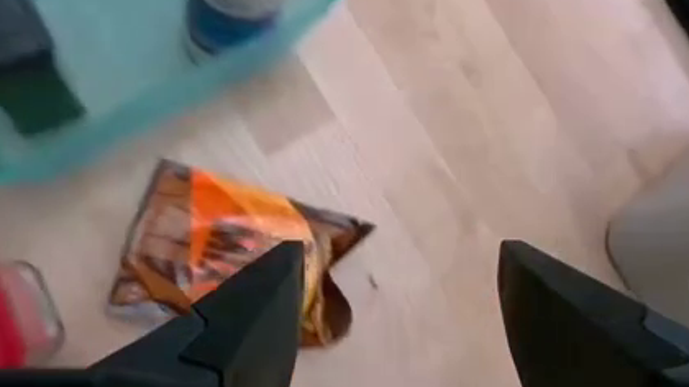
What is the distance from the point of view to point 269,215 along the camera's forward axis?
274mm

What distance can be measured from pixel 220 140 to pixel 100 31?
0.084m

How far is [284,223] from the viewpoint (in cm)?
27.4

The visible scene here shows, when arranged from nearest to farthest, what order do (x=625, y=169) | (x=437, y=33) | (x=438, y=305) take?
(x=438, y=305), (x=437, y=33), (x=625, y=169)

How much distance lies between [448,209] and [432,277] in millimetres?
43

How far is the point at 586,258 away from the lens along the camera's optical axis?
1.146ft

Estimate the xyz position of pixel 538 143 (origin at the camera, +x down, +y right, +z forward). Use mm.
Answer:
(-34, 130, 353)

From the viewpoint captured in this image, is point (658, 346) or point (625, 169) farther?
point (625, 169)

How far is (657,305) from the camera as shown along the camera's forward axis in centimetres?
34.0

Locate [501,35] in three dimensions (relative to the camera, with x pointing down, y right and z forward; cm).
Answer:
(-10.9, 10.7, 35.8)

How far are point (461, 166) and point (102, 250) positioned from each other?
20.8 cm

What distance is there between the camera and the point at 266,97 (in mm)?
299

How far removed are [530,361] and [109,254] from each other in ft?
0.739

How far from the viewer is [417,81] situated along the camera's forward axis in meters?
0.331

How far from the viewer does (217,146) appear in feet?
0.940

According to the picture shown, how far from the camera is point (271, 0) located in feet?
0.715

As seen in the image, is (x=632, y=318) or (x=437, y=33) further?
(x=437, y=33)
